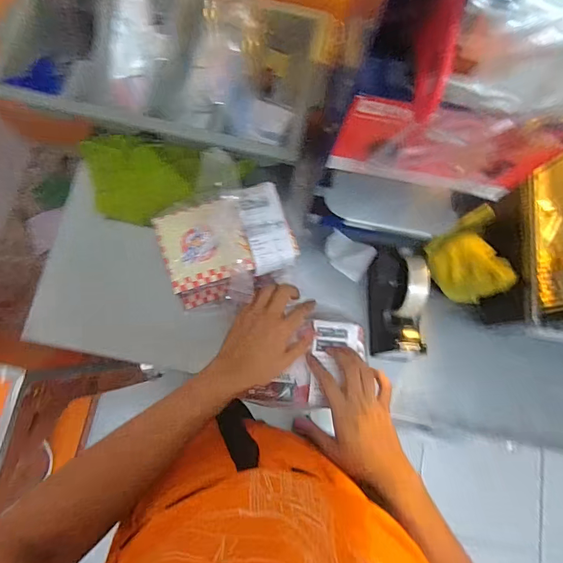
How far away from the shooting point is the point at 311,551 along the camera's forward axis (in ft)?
0.884

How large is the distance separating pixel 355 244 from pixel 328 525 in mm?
433

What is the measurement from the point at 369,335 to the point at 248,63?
48.3cm

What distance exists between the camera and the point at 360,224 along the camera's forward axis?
524 millimetres

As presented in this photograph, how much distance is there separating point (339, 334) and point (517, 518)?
1.515 m

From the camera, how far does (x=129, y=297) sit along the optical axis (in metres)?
0.785

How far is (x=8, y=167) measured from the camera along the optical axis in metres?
1.522

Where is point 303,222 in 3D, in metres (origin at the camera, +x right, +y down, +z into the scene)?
(0.037, -0.107, 0.695)

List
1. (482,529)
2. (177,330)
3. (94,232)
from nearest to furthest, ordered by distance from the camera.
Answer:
(94,232), (177,330), (482,529)

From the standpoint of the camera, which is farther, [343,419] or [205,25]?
[205,25]

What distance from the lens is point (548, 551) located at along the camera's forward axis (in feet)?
5.013

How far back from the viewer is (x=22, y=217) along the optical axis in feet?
5.330

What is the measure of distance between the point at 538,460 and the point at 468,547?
1.456ft

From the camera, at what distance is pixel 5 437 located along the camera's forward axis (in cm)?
54.6

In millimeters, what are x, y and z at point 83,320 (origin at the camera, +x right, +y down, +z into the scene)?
(-360, 68, 694)

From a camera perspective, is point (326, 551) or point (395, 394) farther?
point (395, 394)

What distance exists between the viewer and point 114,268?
0.753 metres

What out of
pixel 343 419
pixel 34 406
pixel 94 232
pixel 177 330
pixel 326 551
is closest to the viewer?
pixel 326 551

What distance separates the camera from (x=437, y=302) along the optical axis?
2.144ft

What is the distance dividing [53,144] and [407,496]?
5.960 feet

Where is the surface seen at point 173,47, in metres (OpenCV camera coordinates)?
(-0.190, -0.414, 0.656)

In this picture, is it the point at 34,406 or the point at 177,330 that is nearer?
the point at 34,406

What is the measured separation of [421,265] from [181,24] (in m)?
0.573
